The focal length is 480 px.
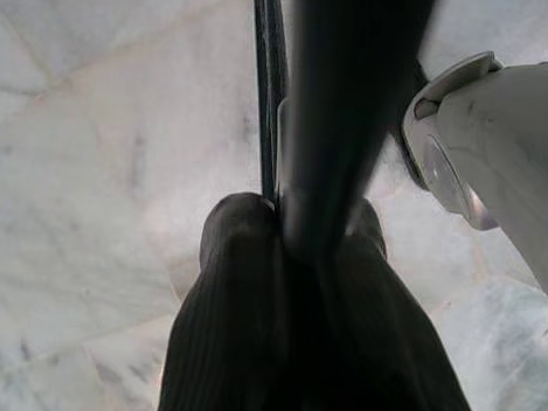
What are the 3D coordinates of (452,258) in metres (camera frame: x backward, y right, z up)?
(-0.667, 0.243, -0.072)

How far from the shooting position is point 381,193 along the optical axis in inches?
25.32

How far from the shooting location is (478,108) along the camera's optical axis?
0.25 meters

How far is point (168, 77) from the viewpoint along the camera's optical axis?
621 mm

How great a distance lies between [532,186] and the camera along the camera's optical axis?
182 millimetres

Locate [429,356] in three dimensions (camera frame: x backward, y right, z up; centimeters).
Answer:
(-6.2, 1.9, -1.9)

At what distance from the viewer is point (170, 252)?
27.98 inches

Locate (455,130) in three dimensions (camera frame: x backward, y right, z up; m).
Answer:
(-0.271, 0.101, 0.043)

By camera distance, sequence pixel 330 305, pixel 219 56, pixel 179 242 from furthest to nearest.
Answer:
pixel 179 242, pixel 219 56, pixel 330 305

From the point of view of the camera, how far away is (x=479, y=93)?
0.860 ft

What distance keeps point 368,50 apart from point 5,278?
86.3cm

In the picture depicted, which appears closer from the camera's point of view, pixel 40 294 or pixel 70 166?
pixel 70 166

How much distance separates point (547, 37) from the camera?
0.57 metres

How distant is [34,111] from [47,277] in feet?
0.91

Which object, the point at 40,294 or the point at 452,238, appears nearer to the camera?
the point at 452,238

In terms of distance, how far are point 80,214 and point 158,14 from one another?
1.046 feet

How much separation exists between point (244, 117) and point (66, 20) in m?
0.27

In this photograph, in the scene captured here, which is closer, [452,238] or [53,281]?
[452,238]

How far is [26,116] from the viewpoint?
65.8cm

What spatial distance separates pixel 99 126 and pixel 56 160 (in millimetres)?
89

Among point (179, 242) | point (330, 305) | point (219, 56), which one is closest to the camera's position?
point (330, 305)

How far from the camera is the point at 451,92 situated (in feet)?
1.04

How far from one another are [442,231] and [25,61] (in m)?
0.62
